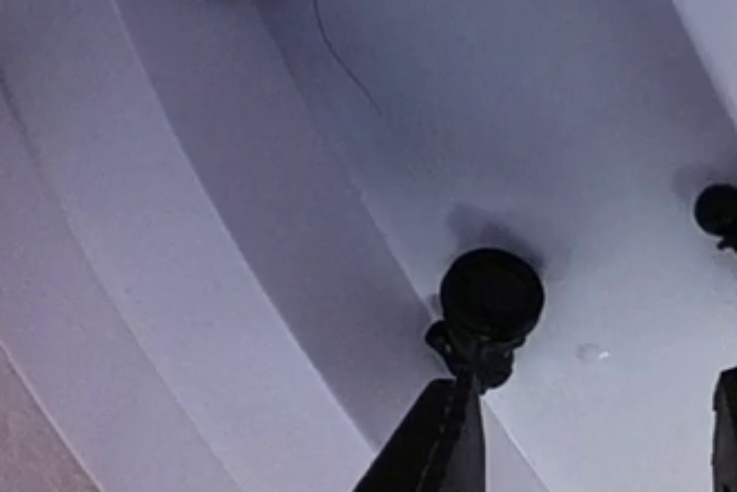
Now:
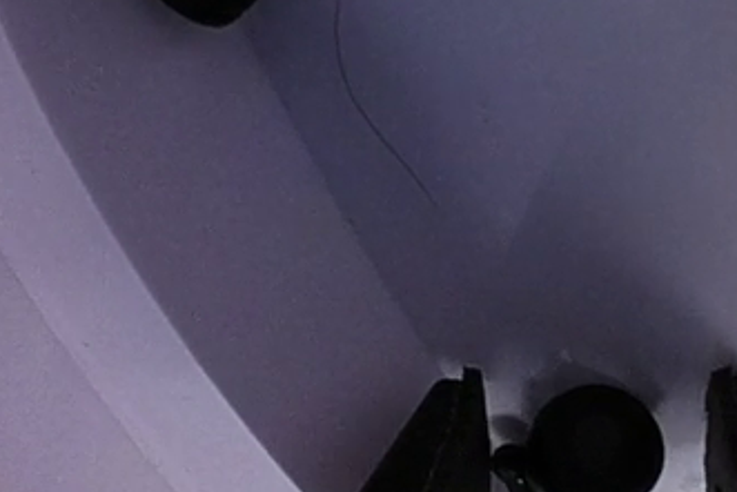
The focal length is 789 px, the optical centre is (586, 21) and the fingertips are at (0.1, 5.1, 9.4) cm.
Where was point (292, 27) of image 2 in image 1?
out of view
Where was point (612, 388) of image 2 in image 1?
[505, 252]
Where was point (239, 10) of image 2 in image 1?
out of view
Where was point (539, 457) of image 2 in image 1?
[452, 304]
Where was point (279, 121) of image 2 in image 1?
[277, 58]
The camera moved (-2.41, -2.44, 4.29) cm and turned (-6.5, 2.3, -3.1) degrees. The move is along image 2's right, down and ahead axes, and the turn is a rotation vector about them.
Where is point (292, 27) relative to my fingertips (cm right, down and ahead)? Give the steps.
Match in image 1: out of view, so can't triangulate
Depth by eye ≈ 9.2 cm
Right of the camera ≈ -3.6 cm
Down from the camera ≈ 0.1 cm
Offset = (right, down, depth) - fingertips = (-3.6, 0.1, 9.2) - (0.1, 5.1, 9.4) = (-3.7, -5.0, -0.2) cm
Between the fingers? no
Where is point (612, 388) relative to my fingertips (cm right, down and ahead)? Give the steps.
Match in image 1: (505, 252)
Lens distortion: too large to triangulate
Depth by eye ≈ 9.8 cm
Right of the camera ≈ 0.4 cm
Down from the camera ≈ 4.9 cm
Offset = (right, down, depth) - fingertips = (0.4, 4.9, 9.8) - (0.1, 5.1, 9.4) = (0.3, -0.2, 0.4) cm
Between the fingers? yes
